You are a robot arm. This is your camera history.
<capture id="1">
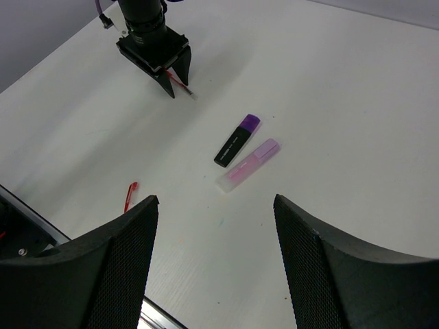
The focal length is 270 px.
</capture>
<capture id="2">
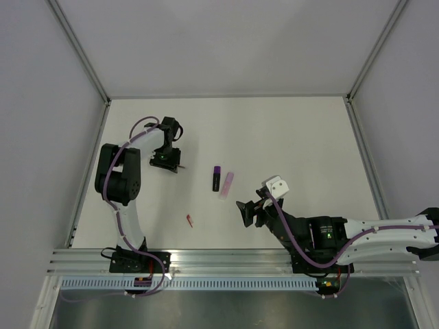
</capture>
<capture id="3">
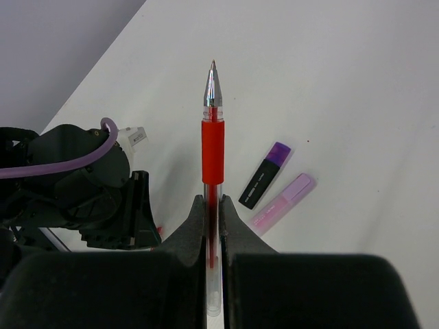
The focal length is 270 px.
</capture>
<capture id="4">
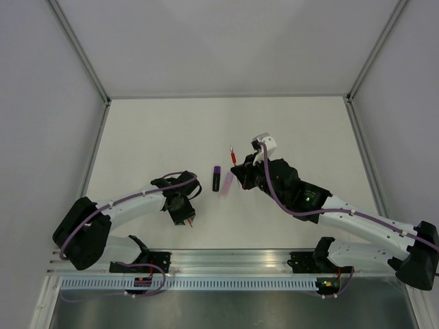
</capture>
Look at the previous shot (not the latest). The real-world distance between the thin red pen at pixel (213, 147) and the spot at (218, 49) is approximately 464 millimeters.
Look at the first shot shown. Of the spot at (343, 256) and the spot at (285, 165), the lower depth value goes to the spot at (343, 256).
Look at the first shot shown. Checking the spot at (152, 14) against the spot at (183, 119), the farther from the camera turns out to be the spot at (183, 119).
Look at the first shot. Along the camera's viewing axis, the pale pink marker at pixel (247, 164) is 413 millimeters out.
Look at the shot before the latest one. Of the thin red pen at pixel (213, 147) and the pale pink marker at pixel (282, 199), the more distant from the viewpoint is the pale pink marker.
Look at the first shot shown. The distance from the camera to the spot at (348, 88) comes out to 486 millimeters.
